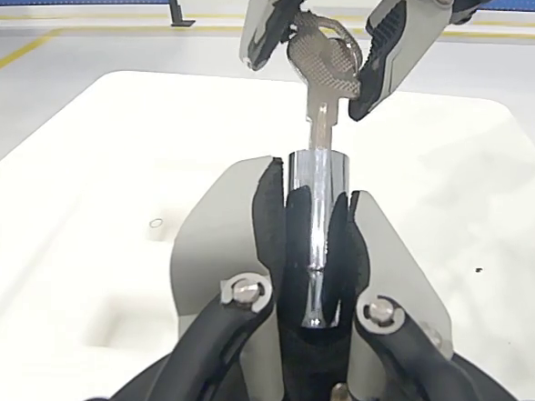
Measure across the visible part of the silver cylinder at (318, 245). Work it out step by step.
Actual size ≈ 5.0 cm
Edge pixels: (318, 148), (318, 327)
Size in pixels = 327 − 148 = 179 px
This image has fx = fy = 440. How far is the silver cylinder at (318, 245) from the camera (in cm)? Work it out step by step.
Depth = focal length × actual size / size in pixels = 440 × 5.0 / 179 = 12.3 cm
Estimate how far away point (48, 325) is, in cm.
24.8
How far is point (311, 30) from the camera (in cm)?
13.5
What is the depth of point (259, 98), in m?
0.60
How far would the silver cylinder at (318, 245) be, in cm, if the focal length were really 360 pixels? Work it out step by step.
Depth = focal length × actual size / size in pixels = 360 × 5.0 / 179 = 10.1 cm
